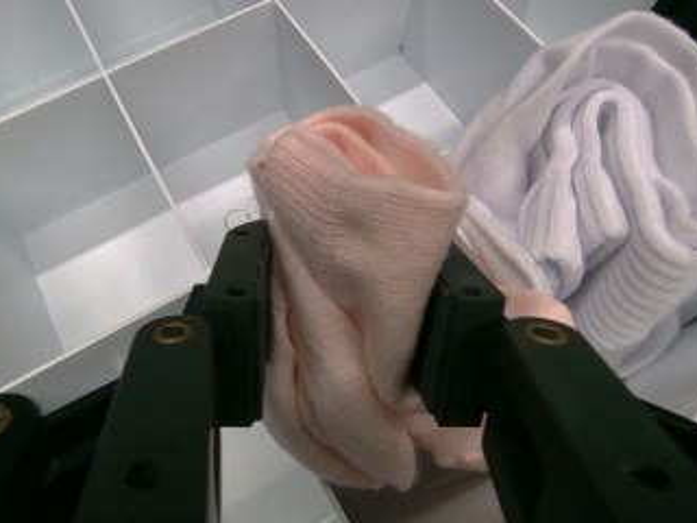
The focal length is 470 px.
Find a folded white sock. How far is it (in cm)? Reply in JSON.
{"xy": [624, 186], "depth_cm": 11.0}
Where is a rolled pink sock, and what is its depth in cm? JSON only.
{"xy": [351, 197], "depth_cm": 7.9}
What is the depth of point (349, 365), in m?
0.089
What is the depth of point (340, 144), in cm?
9.1
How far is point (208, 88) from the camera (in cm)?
17.5
